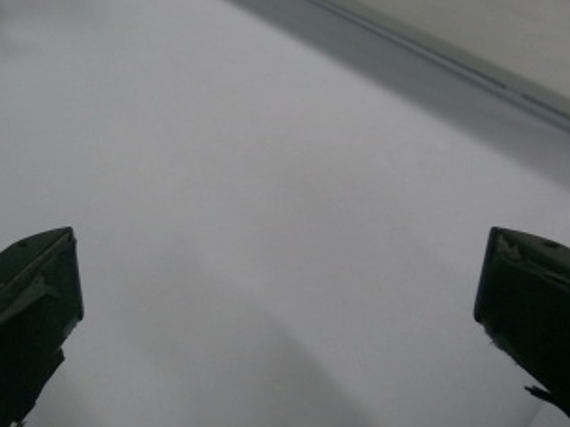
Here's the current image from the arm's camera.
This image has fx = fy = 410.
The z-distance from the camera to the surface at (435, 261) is 7 inches.
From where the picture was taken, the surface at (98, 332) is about 6 inches away.
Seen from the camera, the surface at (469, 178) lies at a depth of 9 inches.
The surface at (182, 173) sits 8 inches from the camera.
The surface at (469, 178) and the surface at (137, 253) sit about 7 inches from each other.
